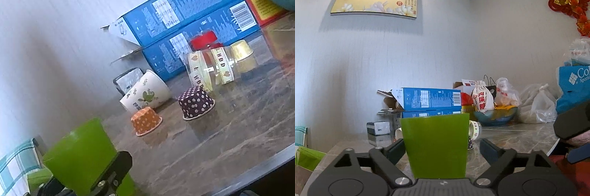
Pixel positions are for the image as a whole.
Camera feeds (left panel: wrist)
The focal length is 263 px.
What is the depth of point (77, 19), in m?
0.815
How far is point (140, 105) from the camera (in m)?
0.444
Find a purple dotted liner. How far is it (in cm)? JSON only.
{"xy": [195, 104], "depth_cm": 32.6}
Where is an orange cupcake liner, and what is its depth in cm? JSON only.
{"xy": [146, 122], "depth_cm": 38.5}
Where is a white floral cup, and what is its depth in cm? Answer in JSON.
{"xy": [144, 97], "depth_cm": 44.1}
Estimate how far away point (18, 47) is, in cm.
83.4
